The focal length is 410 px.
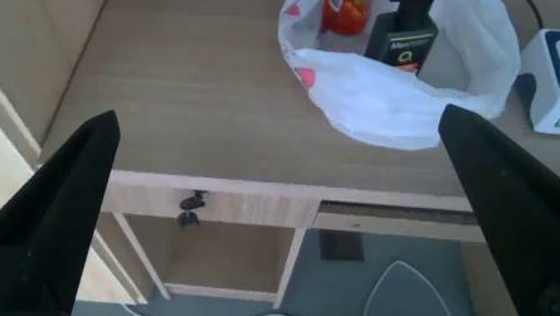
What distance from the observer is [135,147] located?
1.476 feet

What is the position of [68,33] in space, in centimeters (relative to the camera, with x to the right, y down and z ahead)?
(-25.5, -15.0, 47.9)

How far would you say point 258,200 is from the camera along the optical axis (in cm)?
50.2

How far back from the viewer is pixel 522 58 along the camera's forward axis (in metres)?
0.54

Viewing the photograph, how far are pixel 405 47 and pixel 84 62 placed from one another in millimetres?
388

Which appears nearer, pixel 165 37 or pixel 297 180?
pixel 297 180

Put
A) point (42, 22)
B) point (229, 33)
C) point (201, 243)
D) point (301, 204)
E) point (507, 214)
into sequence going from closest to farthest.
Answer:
point (507, 214) → point (42, 22) → point (301, 204) → point (229, 33) → point (201, 243)

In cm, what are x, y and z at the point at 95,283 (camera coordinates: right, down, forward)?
(-36.7, 25.2, 81.1)

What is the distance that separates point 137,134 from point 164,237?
474 mm

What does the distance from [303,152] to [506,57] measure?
0.27 meters

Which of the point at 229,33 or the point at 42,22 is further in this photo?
the point at 229,33

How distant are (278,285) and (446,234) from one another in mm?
425

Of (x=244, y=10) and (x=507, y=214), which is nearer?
(x=507, y=214)

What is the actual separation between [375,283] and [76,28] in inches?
36.85

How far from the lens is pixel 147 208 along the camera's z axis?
0.53 metres

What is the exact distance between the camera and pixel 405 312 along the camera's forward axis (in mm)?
1090

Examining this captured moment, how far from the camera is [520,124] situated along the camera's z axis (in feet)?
1.73

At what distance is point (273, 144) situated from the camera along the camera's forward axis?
470mm

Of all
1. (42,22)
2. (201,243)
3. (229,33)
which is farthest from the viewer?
(201,243)

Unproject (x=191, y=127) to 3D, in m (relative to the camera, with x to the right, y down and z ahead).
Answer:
(-0.100, -0.034, 0.471)

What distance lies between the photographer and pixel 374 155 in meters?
0.47

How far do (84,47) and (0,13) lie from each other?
0.576 feet

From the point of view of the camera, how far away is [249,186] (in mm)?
447
